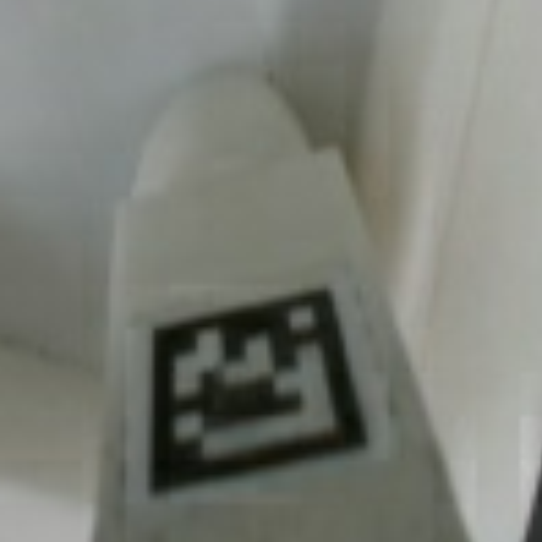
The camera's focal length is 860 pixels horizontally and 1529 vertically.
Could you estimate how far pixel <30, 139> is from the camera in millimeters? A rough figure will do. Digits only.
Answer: 140
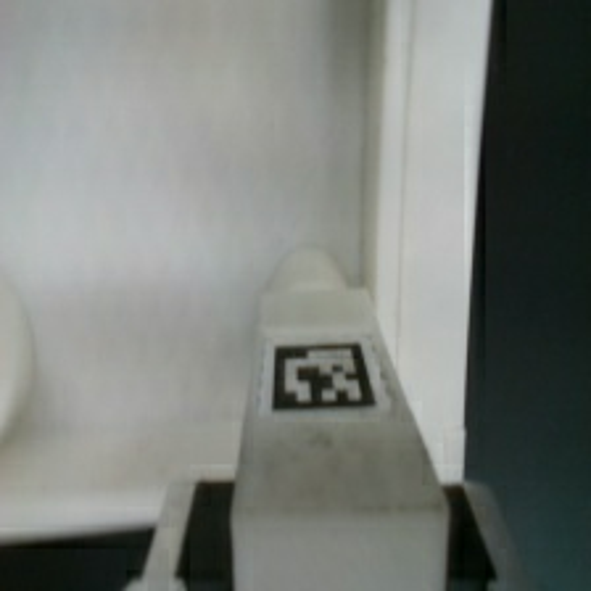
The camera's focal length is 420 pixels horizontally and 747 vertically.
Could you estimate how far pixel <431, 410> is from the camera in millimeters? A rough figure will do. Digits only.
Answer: 129
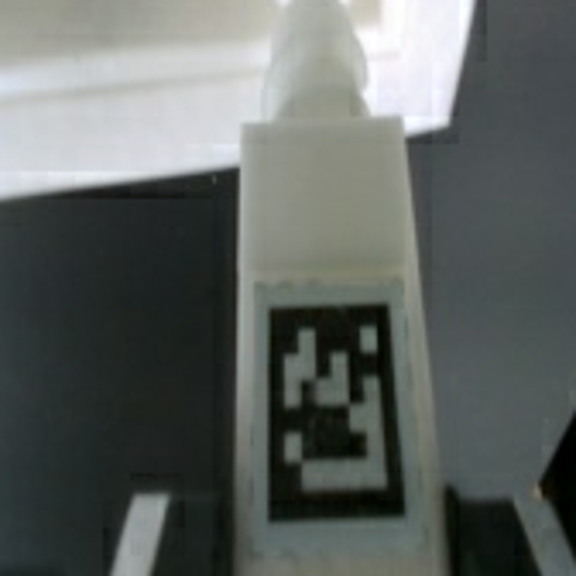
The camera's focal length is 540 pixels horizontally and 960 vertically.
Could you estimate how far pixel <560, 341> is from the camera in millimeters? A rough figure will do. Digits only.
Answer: 311
